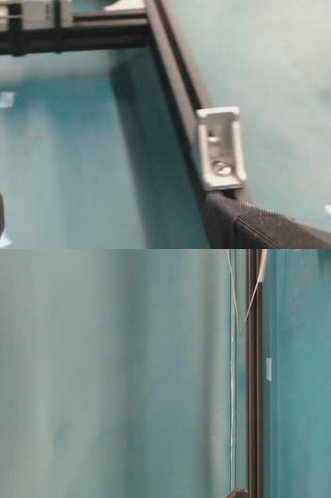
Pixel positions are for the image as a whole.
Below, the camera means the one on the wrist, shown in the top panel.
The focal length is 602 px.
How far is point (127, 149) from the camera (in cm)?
35.4
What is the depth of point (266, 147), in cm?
35.2
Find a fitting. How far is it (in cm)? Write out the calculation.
Position in the image: (220, 147)
Edge pixels: (216, 107), (225, 190)
Size in pixels = √((225 − 216)² + (190 − 107)²) = 83 px
Actual size ≈ 3.7 cm
Distance from the camera = focal length × actual size / size in pixels = 602 × 3.7 / 83 = 26.8 cm
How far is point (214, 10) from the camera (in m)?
0.477
